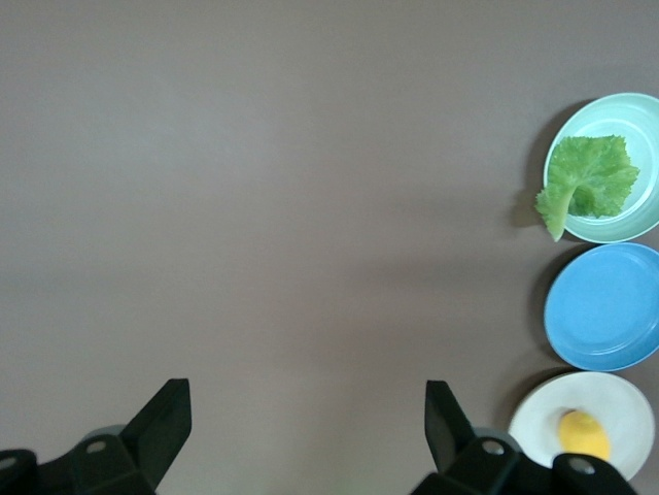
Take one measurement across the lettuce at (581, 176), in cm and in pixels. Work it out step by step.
Real size ≈ 11.8 cm
Opposite edges: (565, 137), (598, 216)
Size in the image = √((598 − 565)² + (216 − 137)²) = 86 px
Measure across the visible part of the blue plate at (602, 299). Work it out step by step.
Real size ≈ 19.3 cm
Opposite edges: (601, 245), (601, 370)
Size in the image = 370 − 245 = 125 px
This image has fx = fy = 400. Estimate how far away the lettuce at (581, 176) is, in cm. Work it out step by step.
Distance = focal length × real size ÷ size in the image = 400 × 11.8 ÷ 86 = 54.9 cm
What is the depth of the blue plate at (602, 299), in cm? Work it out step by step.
Distance = focal length × real size ÷ size in the image = 400 × 19.3 ÷ 125 = 61.8 cm
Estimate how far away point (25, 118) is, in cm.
53.1
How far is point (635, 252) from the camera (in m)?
0.570
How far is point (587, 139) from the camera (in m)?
0.539
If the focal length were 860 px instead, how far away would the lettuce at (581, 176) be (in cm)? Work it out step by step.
Distance = focal length × real size ÷ size in the image = 860 × 11.8 ÷ 86 = 118.0 cm
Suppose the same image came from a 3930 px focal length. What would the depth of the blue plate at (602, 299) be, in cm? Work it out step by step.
Distance = focal length × real size ÷ size in the image = 3930 × 19.3 ÷ 125 = 606.8 cm
